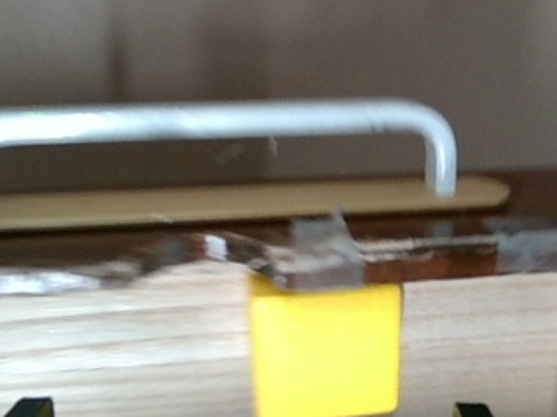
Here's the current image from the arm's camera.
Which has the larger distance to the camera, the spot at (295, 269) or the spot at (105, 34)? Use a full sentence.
Comparing how far the spot at (295, 269) and the spot at (105, 34) are from the camera, the farther is the spot at (105, 34).

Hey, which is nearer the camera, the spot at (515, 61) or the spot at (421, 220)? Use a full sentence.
Looking at the spot at (515, 61) and the spot at (421, 220), the camera sits closer to the spot at (421, 220).

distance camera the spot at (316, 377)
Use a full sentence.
The spot at (316, 377) has a depth from the camera of 244mm.

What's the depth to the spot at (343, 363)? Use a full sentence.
The spot at (343, 363) appears at a camera distance of 243mm.

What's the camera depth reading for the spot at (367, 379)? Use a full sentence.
Relative to the camera, the spot at (367, 379) sits at a depth of 247mm.

